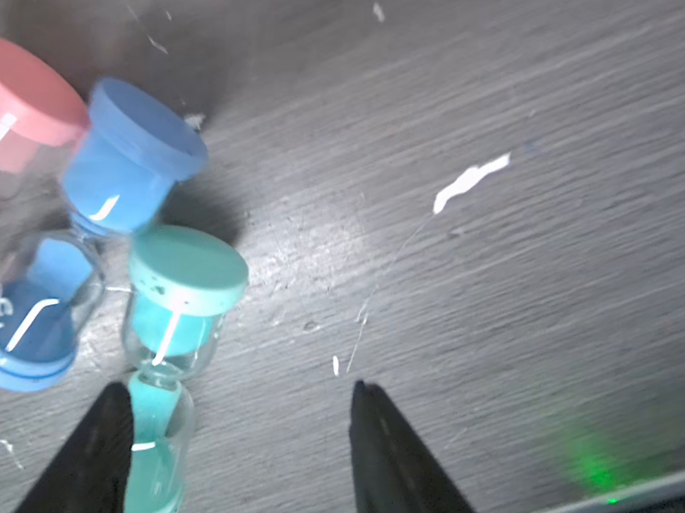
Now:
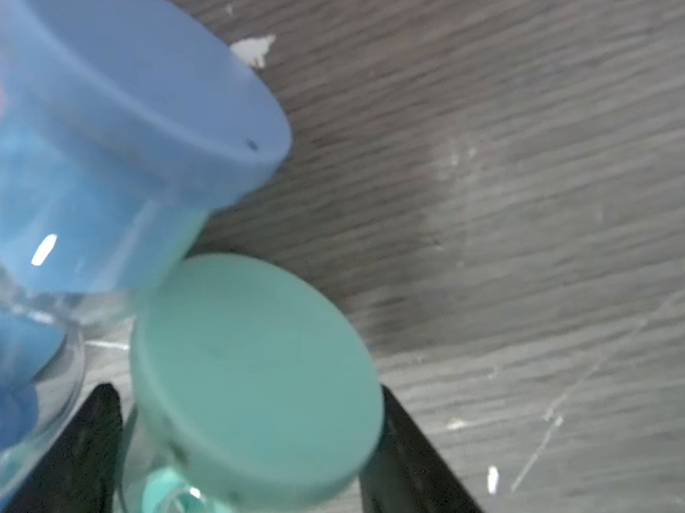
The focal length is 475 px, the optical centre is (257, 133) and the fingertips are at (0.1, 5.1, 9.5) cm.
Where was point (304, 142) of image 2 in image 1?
[220, 166]
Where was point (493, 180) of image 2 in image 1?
[312, 183]
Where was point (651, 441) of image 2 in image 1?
[414, 331]
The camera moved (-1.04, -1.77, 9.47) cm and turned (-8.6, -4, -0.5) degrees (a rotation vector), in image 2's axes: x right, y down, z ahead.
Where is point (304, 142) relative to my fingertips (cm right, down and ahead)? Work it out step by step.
In image 1: (220, 166)
Lens distortion: small
Without the rotation = (220, 166) rotated by (8.6, 4, 0.5) degrees = (253, 94)
Shift in x = 253 - 304 = -51 px
Pixels from centre = 253 - 257 = -4 px
Depth = (focal length * move right - pixels from centre * move ahead) / shift = (475 * (-1.04) - (-4) * 9.47) / (-51) = (-494 - (-37.88)) / (-51) = -456.12 / (-51) = 8.9 cm
Right of the camera = (x - centre x) * depth / focal length = (304 - 257) * 8.9 / 475 = 0.9 cm
Down from the camera = (y - centre y) * depth / focal length = (142 - 133) * 8.9 / 475 = 0.2 cm
Offset = (right, down, depth) - fingertips = (0.9, 0.2, 8.9) - (0.1, 5.1, 9.5) = (0.8, -4.9, -0.6) cm
If I closed now, would that point be between the fingertips? no
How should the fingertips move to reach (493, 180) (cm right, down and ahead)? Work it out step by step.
In image 1: (312, 183)
Lens distortion: small
Without the rotation = (312, 183) rotated by (8.6, 4, 0.5) degrees = (346, 112)
Shift in x = 346 - 493 = -147 px
Pixels from centre = 346 - 257 = 89 px
Depth = (focal length * move right - pixels from centre * move ahead) / shift = (475 * (-1.04) - 89 * 9.47) / (-147) = (-494 - 842.83) / (-147) = -1336.83 / (-147) = 9.1 cm
Right of the camera = (x - centre x) * depth / focal length = (493 - 257) * 9.1 / 475 = 4.5 cm
Down from the camera = (y - centre y) * depth / focal length = (180 - 133) * 9.1 / 475 = 0.9 cm
Offset = (right, down, depth) - fingertips = (4.5, 0.9, 9.1) - (0.1, 5.1, 9.5) = (4.4, -4.2, -0.4) cm
If I closed now, would that point be between the fingertips? no
